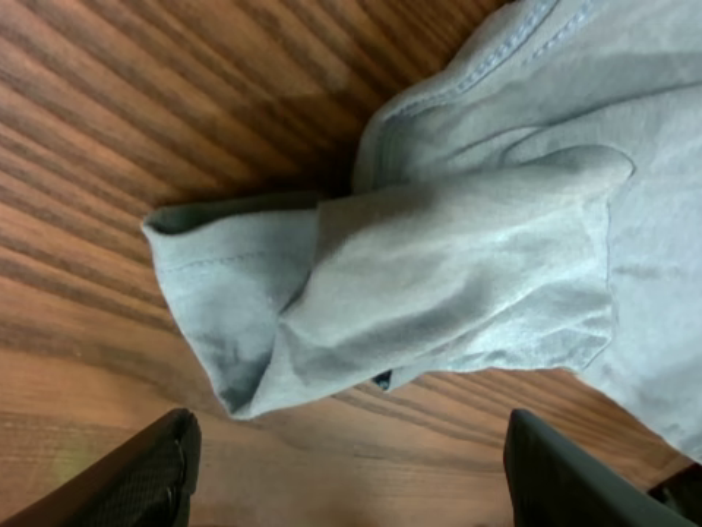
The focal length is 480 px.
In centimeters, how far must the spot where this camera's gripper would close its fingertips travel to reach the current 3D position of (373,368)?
6.2

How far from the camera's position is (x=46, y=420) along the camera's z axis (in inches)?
5.78

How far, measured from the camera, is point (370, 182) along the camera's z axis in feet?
0.425

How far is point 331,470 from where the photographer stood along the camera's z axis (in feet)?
0.768

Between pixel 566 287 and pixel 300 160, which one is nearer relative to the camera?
pixel 300 160

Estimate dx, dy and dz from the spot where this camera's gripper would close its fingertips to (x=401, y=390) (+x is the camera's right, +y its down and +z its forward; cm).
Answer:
(2.3, 2.2, 11.5)

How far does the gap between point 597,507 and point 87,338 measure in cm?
12.9

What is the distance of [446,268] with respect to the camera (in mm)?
146

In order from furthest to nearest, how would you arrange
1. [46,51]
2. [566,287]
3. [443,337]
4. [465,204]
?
1. [566,287]
2. [443,337]
3. [465,204]
4. [46,51]

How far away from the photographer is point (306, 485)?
23.5cm

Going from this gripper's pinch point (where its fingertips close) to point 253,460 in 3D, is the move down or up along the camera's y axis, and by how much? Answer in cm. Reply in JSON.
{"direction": "down", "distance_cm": 5.0}

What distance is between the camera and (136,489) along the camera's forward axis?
2.78 inches

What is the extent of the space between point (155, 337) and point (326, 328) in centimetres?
5.1

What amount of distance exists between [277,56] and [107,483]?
0.285ft

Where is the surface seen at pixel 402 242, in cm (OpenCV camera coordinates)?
(1.5, -0.6, 13.2)

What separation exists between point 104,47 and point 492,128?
0.320 ft

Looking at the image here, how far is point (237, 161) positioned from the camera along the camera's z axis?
0.116m

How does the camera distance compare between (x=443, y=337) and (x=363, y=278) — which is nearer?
(x=363, y=278)

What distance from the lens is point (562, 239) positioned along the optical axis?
16.2 centimetres

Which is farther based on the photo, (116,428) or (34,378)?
(116,428)

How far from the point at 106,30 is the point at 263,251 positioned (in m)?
0.061

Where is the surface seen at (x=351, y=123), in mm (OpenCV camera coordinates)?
(0, -36, 121)

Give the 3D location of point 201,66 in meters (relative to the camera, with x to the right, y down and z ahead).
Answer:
(-0.032, -0.042, 0.100)

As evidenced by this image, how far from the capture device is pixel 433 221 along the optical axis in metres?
0.131

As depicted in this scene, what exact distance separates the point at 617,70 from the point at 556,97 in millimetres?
21

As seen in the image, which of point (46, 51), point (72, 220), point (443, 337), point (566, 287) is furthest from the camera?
point (566, 287)

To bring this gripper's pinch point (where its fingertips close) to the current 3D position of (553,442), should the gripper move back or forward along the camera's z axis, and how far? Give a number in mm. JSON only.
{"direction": "back", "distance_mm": 19}
